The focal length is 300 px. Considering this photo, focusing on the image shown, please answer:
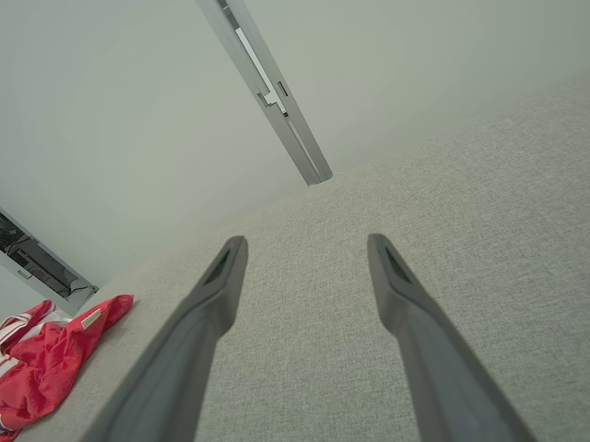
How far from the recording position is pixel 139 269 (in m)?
0.605

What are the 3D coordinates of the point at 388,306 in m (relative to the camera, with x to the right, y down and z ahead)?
(0.027, 0.024, 0.085)

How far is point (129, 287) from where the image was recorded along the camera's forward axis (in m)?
0.550

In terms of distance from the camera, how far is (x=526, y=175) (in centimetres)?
26.7

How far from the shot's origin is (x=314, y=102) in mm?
695

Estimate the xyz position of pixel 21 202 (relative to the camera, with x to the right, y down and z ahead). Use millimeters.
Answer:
(-907, -62, 980)

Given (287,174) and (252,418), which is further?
(287,174)

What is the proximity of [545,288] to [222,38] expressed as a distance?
701 mm

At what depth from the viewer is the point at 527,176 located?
0.265m

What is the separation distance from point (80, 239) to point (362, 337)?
1.143 metres

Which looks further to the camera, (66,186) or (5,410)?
(66,186)

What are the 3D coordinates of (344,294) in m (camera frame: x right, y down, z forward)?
(0.044, 0.064, 0.264)

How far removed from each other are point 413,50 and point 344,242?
51.2 cm

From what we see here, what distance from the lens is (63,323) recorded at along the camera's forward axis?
1.675 ft

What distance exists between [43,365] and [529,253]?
0.576m

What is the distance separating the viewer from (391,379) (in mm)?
195

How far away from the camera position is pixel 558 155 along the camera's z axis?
10.54 inches

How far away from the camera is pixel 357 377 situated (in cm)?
20.6

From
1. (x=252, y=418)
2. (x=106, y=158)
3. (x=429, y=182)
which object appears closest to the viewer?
(x=252, y=418)

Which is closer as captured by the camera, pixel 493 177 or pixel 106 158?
pixel 493 177

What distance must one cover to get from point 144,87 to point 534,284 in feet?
2.699

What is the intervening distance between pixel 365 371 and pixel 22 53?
1.010 meters

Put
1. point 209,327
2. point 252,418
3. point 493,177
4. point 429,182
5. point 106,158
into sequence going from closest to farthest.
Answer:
point 209,327 → point 252,418 → point 493,177 → point 429,182 → point 106,158
